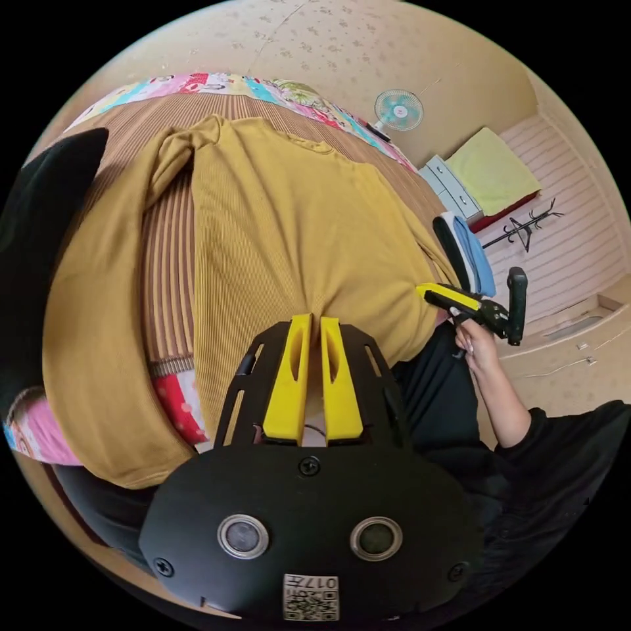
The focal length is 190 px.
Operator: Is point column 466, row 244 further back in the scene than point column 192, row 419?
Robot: Yes
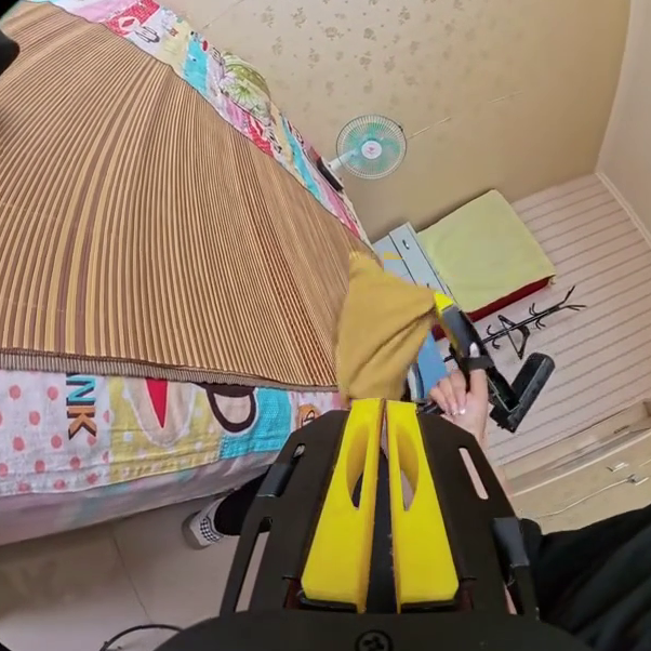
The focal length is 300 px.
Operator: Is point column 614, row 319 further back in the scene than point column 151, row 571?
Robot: Yes
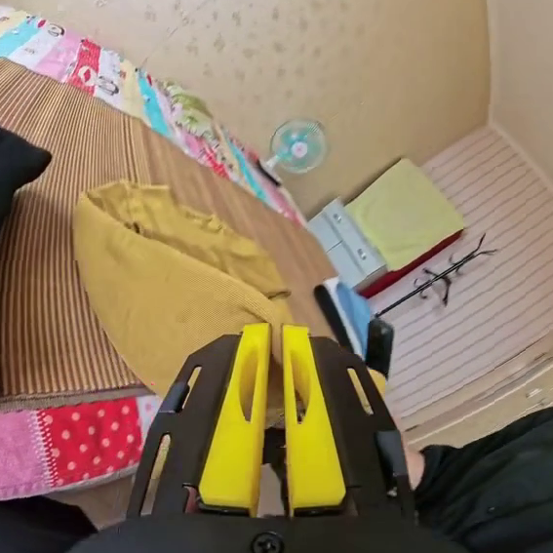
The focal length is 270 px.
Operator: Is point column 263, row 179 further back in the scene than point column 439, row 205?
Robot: No
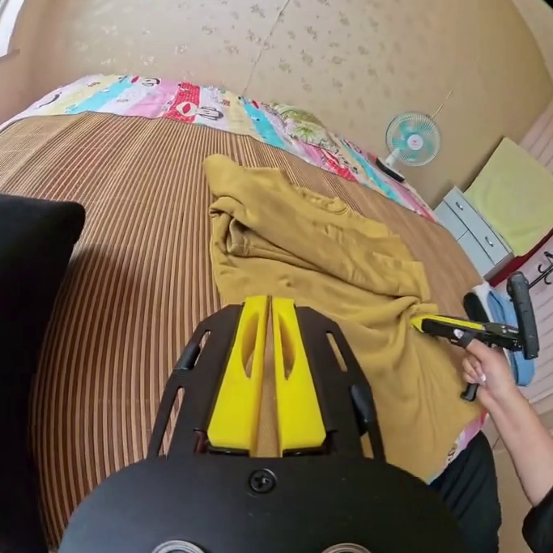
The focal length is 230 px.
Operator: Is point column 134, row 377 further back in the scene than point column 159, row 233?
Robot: No
